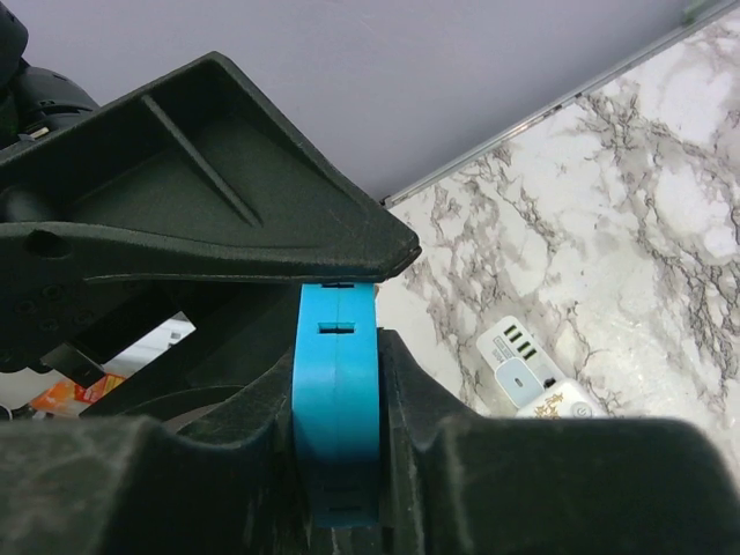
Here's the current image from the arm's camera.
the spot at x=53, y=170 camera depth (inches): 4.4
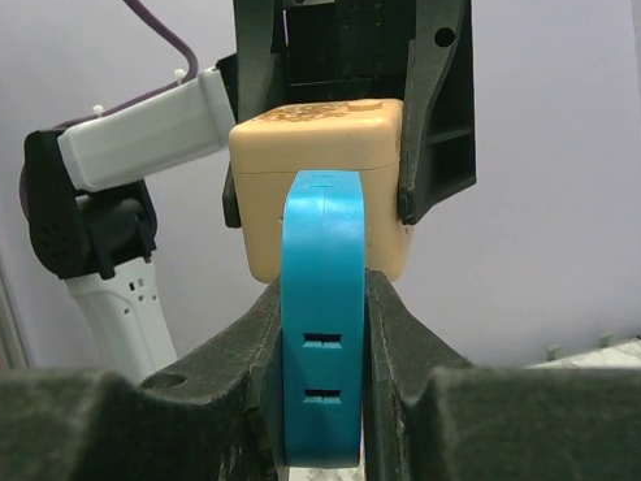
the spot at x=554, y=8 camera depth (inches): 30.0
